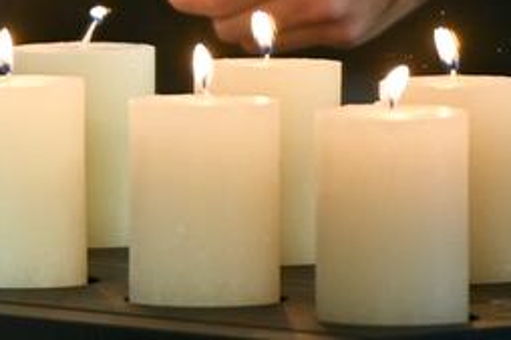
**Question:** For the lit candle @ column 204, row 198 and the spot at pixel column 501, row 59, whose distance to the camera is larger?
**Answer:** spot at pixel column 501, row 59

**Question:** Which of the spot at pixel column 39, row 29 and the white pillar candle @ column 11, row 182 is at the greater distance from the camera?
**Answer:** spot at pixel column 39, row 29

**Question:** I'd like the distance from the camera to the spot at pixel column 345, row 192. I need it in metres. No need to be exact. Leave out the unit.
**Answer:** 1.7

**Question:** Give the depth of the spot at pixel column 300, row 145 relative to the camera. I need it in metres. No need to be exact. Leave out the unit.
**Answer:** 1.8

